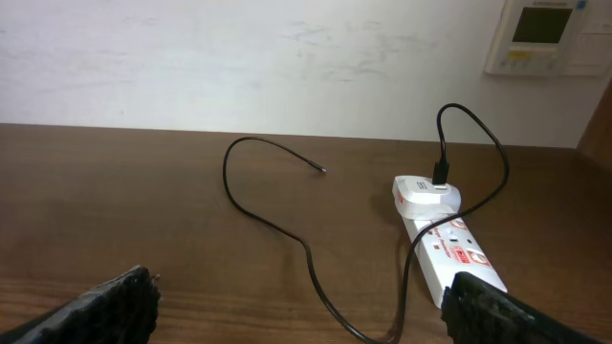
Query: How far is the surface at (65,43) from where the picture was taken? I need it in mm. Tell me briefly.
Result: Relative to the camera, the surface at (65,43) sits at a depth of 555 millimeters.
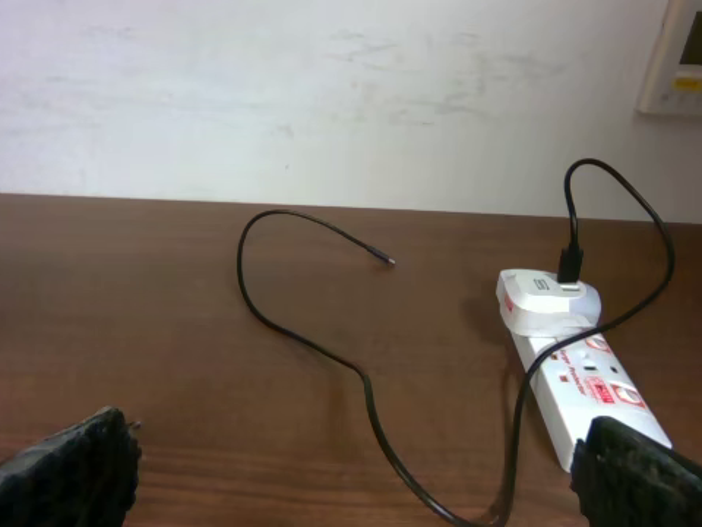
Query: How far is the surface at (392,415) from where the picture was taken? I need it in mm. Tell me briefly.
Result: Relative to the camera, the surface at (392,415) sits at a depth of 324 millimeters.
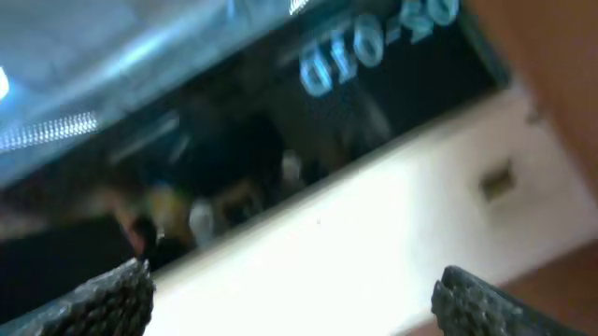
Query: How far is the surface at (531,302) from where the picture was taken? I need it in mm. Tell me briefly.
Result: Relative to the camera, the surface at (531,302) sits at a depth of 587 millimeters.
